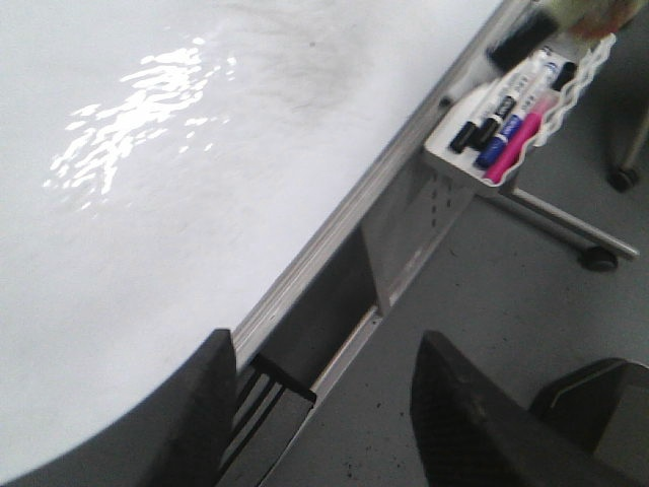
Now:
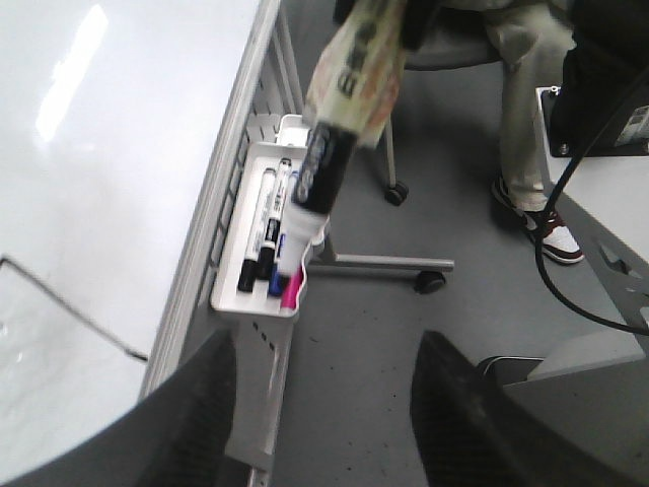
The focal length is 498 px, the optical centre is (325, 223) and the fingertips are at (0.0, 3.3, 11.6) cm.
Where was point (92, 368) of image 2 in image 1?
[356, 117]
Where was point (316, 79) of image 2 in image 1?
out of view
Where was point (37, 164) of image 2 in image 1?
out of view
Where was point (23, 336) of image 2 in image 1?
[323, 61]
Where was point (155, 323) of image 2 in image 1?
[409, 112]
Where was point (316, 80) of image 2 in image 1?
out of view
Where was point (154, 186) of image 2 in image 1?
out of view
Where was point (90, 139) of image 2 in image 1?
out of view
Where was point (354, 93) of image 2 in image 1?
out of view
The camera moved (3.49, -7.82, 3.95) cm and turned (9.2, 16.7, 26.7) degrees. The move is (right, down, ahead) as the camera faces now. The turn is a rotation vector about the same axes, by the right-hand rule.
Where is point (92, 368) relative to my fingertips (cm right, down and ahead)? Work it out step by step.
In image 1: (356, 117)
Lens distortion: small
Without the rotation = (356, 117) rotated by (-9.2, -16.7, -26.7) degrees = (181, 225)
Disparity in y = 225 - 368 = -143 px
Pixels from centre = 225 - 223 = 2 px
Depth = (focal length × move down - pixels from centre × move ahead) / disparity = (498 × (-7.82) - 2 × 3.95) / (-143) = (-3894.36 - 7.9) / (-143) = -3902.26 / (-143) = 27.3 cm
Right of the camera ≈ -12.6 cm
Down from the camera ≈ 7.9 cm
Offset = (right, down, depth) - fingertips = (-12.6, 7.9, 27.3) - (0.0, 3.3, 11.6) = (-12.6, 4.6, 15.7) cm
Between the fingers? no
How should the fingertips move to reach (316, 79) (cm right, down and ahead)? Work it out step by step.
In image 1: out of view, so can't triangulate
Depth ≈ 15.9 cm
Right of the camera = (x - centre x) × depth / focal length = (316 - 325) × 15.9 / 498 = -0.3 cm
Down from the camera = (y - centre y) × depth / focal length = (79 - 223) × 15.9 / 498 = -4.6 cm
Offset = (right, down, depth) - fingertips = (-0.3, -4.6, 15.9) - (0.0, 3.3, 11.6) = (-0.3, -7.9, 4.3) cm
Between the fingers? no
